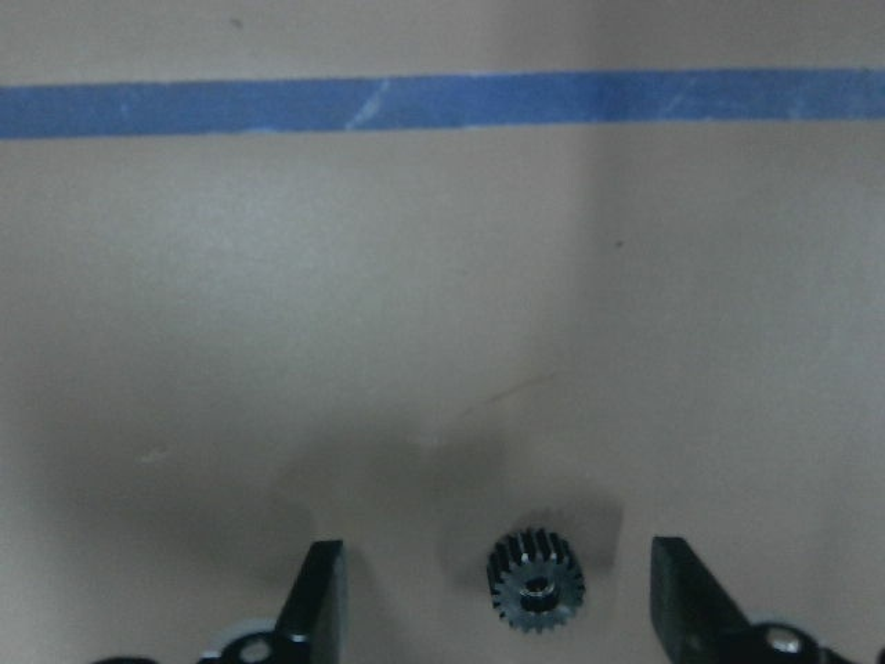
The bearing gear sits 1.4 centimeters from the gripper's fingertips.
